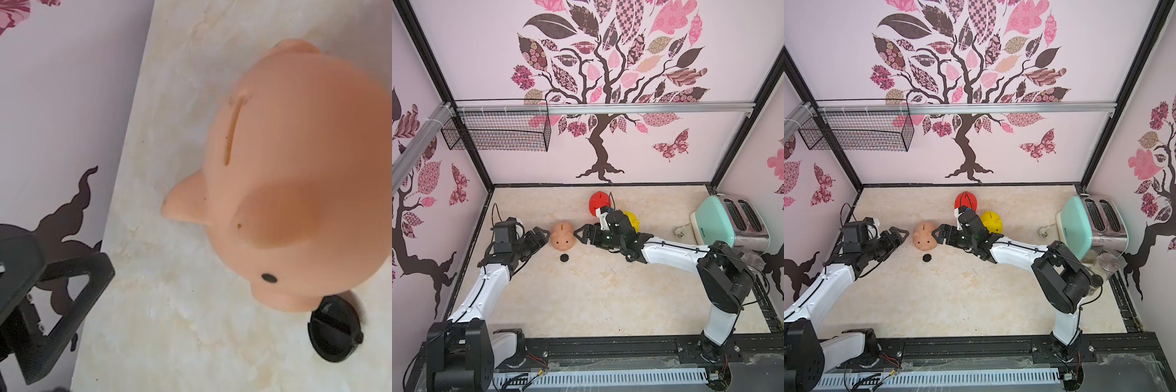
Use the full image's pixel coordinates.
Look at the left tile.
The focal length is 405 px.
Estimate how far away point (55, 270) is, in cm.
25.1
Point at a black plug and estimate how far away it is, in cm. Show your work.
Location: (336, 328)
Opposite edges: (314, 349), (355, 308)
Span in the image = √((355 - 314)² + (349 - 308)²) = 58 px
Real span ≈ 3.6 cm
Distance from the camera = focal length · real span / span in the image = 405 · 3.6 / 58 = 25.1 cm
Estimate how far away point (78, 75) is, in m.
0.55
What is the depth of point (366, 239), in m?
0.17
